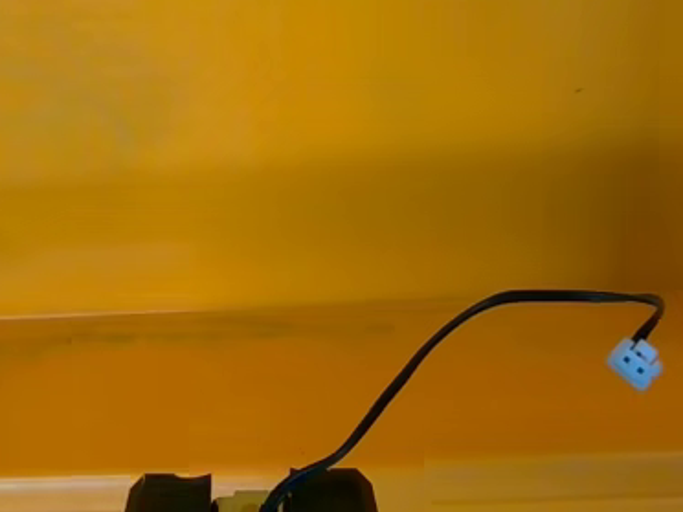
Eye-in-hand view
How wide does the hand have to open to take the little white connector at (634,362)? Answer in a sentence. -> To grasp the little white connector at (634,362), the gripper must open about 1.4 cm.
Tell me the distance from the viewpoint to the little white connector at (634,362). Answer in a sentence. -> The little white connector at (634,362) is at a depth of 21.5 cm.
